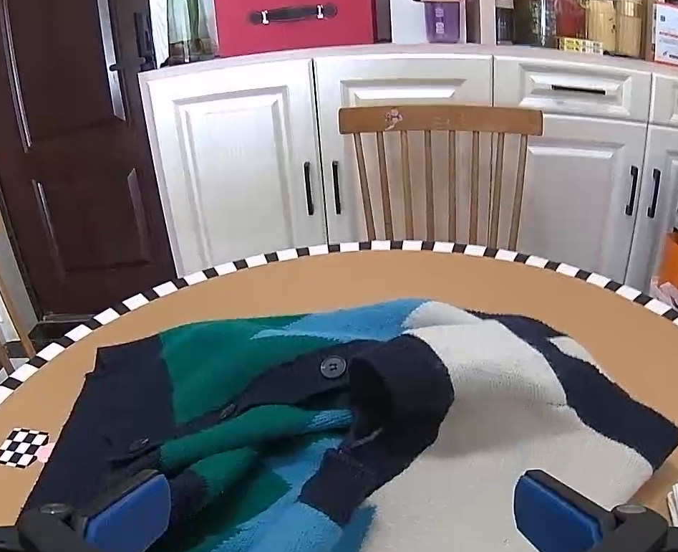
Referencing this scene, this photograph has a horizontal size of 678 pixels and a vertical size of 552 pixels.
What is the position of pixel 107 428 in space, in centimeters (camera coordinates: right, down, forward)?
(-20.4, 12.6, 42.2)

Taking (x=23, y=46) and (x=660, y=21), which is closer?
(x=660, y=21)

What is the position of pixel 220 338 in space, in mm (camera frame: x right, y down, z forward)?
(-120, 62, 532)

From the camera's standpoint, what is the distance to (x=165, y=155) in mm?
1346

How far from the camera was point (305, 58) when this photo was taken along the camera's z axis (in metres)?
1.219

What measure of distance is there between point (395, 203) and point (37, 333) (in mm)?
1745

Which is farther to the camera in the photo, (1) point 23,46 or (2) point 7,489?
(1) point 23,46

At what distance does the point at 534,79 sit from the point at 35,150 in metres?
1.806

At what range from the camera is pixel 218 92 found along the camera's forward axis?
1264 mm

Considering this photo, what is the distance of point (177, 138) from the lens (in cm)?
132.4

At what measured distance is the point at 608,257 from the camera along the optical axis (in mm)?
1367

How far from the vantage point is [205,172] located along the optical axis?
4.468ft

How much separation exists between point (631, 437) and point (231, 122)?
1190 millimetres

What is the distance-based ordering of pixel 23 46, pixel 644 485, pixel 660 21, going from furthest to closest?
pixel 23 46
pixel 660 21
pixel 644 485

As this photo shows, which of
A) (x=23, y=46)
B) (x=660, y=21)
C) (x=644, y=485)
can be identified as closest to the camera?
(x=644, y=485)

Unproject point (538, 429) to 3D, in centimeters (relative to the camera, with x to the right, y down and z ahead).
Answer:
(14.4, 10.7, 35.4)

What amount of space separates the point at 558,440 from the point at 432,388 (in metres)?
0.102

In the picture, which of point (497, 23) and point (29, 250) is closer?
point (497, 23)

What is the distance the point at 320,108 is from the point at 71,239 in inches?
52.30

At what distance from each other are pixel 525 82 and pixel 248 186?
29.41 inches

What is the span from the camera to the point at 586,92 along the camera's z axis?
1195mm

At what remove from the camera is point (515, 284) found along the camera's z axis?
611mm

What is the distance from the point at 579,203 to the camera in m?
1.314
